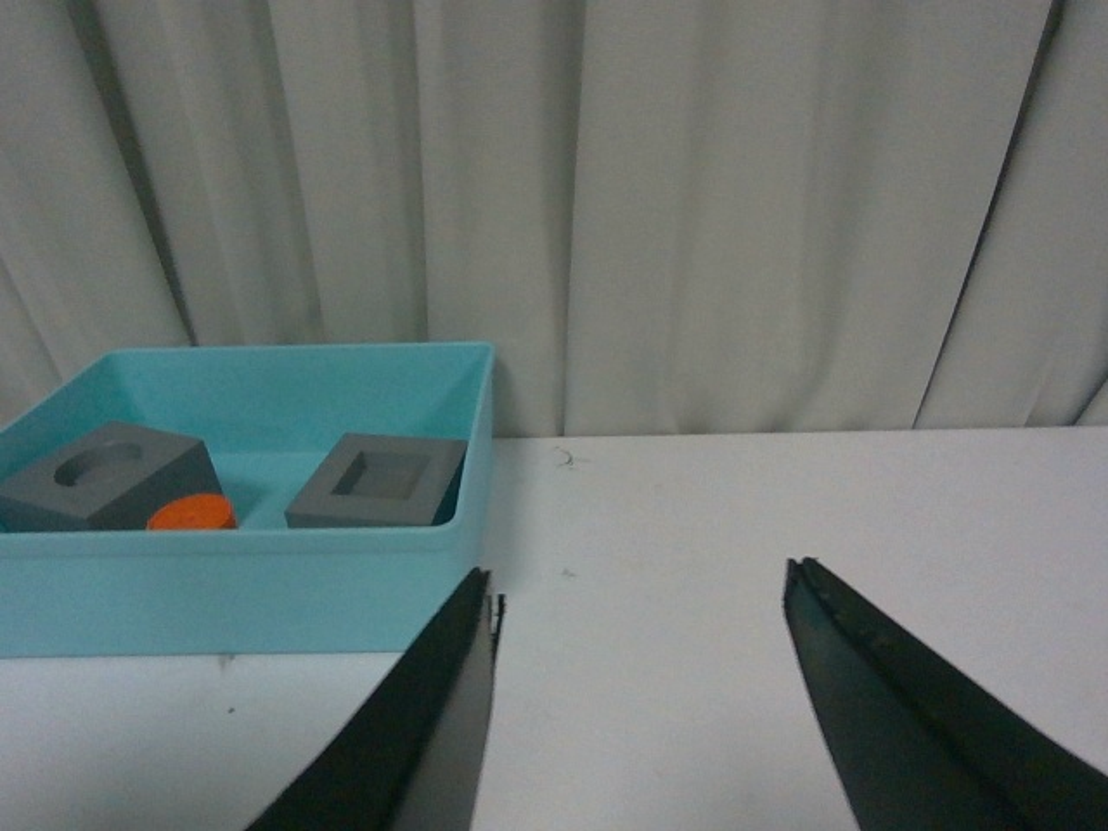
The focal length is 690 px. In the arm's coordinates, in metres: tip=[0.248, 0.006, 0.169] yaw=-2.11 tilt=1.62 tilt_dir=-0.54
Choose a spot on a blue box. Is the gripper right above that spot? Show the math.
Blue box: pixel (264, 587)
Going straight down, the gripper lands: below the image
Gap right in the image ≈ -0.174 m
Gap up in the image ≈ 0.216 m
Image right, in the arm's axes = (cos(yaw), sin(yaw)) = (cos(-2.11), sin(-2.11)) = (-0.513, -0.858)
Image up, in the arm's axes = (-sin(yaw), cos(yaw)) = (0.858, -0.513)
Move = gap right × image right + gap up × image up = -0.174 × (-0.513, -0.858) + 0.216 × (0.858, -0.513) = (0.275, 0.038) m
New position = tip + move = (0.248, 0.006) + (0.275, 0.038) = (0.523, 0.044) m
Length of the move = √(0.275² + 0.038²) = 0.278 m
Lined up (within 0.02 m)? 0.278 ≥ 0.02, so no
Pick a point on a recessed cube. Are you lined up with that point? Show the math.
Recessed cube: pixel (378, 480)
Going straight down, the gripper lands: below the image
Gap right in the image ≈ -0.128 m
Gap up in the image ≈ 0.304 m
Image right, in the arm's axes = (cos(yaw), sin(yaw)) = (cos(-2.11), sin(-2.11)) = (-0.513, -0.858)
Image up, in the arm's axes = (-sin(yaw), cos(yaw)) = (0.858, -0.513)
Move = gap right × image right + gap up × image up = -0.128 × (-0.513, -0.858) + 0.304 × (0.858, -0.513) = (0.326, -0.046) m
New position = tip + move = (0.248, 0.006) + (0.326, -0.046) = (0.574, -0.040) m
Length of the move = √(0.326² + (-0.046)²) = 0.329 m
Lined up (within 0.02 m)? 0.329 ≥ 0.02, so no
